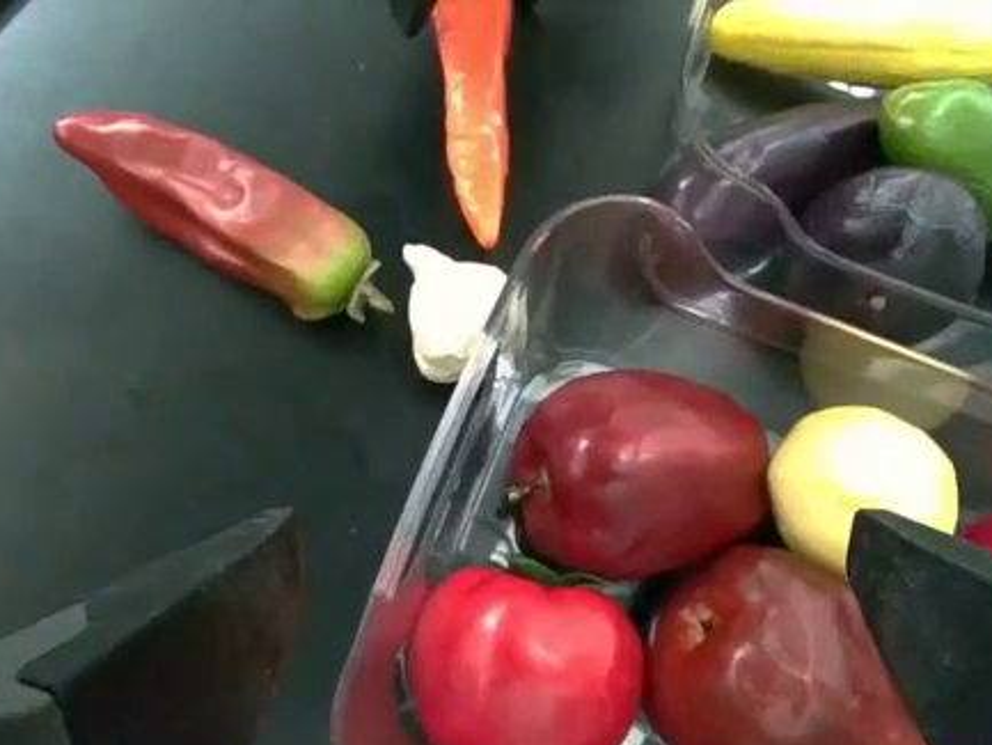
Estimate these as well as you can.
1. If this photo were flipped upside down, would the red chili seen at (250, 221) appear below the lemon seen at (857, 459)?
yes
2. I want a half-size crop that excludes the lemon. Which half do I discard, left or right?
right
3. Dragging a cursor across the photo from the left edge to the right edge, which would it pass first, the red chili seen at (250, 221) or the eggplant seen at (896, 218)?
the red chili
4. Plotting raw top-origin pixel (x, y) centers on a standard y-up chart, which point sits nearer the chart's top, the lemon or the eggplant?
the lemon
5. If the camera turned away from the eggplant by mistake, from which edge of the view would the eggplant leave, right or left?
right
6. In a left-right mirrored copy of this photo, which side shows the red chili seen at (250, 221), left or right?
right
